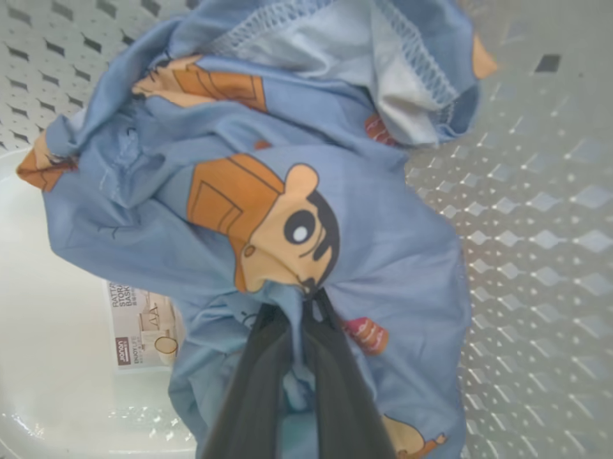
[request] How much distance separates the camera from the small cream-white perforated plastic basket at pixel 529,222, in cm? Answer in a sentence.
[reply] The range from the camera to the small cream-white perforated plastic basket at pixel 529,222 is 10.0 cm.
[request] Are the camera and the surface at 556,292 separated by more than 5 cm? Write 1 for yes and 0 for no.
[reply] 1
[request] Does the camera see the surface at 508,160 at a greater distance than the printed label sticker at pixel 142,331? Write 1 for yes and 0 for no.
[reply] 0
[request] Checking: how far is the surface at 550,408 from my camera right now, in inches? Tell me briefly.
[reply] The surface at 550,408 sits 4.1 in from the camera.
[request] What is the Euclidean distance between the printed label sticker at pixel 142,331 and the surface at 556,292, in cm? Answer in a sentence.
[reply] The direct distance between the printed label sticker at pixel 142,331 and the surface at 556,292 works out to 17.8 cm.
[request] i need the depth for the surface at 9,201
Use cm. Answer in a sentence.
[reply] The surface at 9,201 has a depth from the camera of 14.7 cm.
